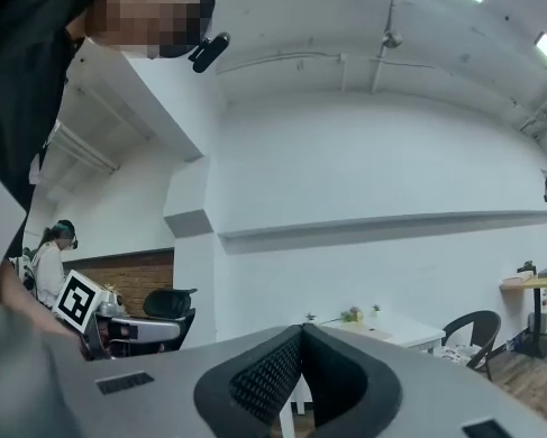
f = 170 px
Determine whether the table at pixel 398,332 is located at a distance greater than 25 cm from the camera. Yes or no? yes
